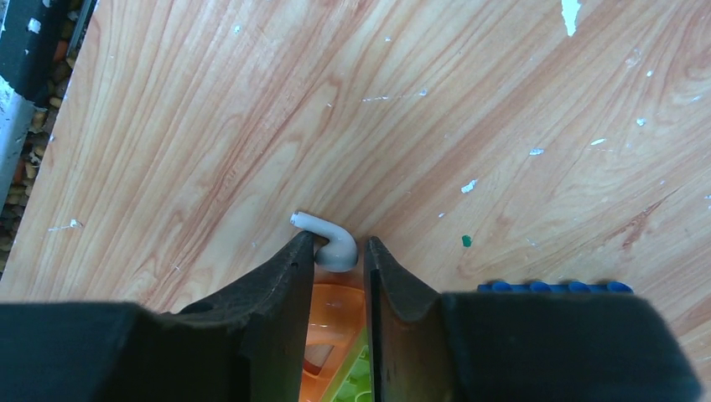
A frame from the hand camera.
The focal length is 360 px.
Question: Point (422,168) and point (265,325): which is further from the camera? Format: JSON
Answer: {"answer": "point (422,168)"}

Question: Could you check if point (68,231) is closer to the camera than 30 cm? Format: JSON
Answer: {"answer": true}

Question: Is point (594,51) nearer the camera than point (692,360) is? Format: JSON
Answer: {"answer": true}

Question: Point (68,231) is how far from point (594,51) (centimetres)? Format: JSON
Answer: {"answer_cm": 21.3}

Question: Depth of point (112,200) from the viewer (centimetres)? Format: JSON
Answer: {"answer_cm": 14.6}

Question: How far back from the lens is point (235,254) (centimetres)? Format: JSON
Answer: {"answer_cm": 15.7}

